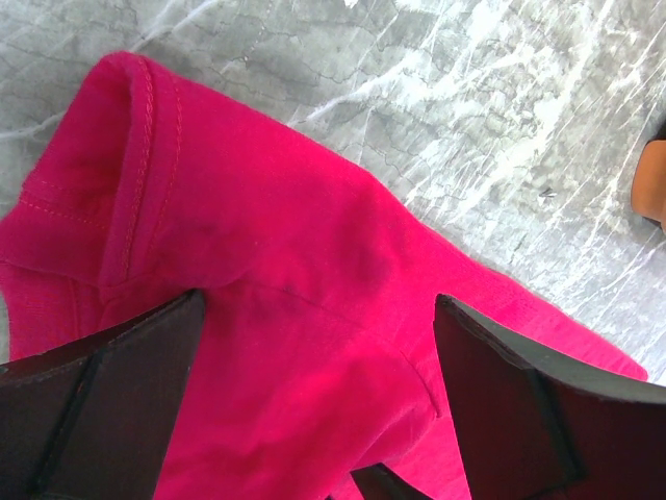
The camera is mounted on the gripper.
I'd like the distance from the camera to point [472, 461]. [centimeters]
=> 10.6 cm
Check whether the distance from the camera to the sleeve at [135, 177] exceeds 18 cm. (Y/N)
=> N
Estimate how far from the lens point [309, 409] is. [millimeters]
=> 190 mm
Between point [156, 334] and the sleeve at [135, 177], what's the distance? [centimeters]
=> 4.5 cm
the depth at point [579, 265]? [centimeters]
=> 31.8 cm
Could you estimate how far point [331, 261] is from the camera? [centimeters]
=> 16.9 cm
